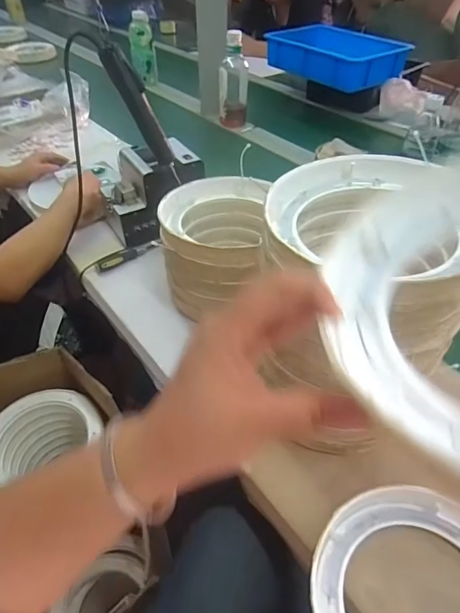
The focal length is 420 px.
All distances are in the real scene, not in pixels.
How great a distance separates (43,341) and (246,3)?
151.8cm

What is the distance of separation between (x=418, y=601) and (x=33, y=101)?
1.339 meters

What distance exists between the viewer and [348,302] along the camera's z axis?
226mm

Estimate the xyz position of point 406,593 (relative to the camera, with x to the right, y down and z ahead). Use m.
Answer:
(0.172, 0.281, 0.407)

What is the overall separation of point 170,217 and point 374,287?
468 millimetres

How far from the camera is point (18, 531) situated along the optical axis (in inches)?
10.35

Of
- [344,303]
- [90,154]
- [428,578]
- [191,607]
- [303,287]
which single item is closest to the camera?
[303,287]

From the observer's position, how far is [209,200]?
0.683 m

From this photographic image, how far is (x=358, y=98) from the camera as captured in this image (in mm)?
1263

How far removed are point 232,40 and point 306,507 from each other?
3.570 feet

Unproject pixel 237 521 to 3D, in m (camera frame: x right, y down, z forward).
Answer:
(0.010, 0.274, 0.531)

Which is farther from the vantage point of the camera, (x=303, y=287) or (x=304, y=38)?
(x=304, y=38)

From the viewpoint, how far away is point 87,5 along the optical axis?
2.072 metres

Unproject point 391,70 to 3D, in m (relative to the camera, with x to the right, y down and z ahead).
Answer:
(0.441, -0.648, 1.140)

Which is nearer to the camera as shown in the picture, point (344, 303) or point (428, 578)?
point (344, 303)

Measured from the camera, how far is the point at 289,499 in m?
0.473

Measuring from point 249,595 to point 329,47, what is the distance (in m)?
1.305

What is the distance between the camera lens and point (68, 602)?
29.21 inches

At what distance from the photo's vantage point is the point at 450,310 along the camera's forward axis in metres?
0.361

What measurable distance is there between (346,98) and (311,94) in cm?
13.2

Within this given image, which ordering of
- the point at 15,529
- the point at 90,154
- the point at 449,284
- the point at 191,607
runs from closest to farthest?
the point at 15,529, the point at 449,284, the point at 191,607, the point at 90,154

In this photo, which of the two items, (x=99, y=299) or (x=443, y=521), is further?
(x=99, y=299)

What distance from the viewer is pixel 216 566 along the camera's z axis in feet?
1.637
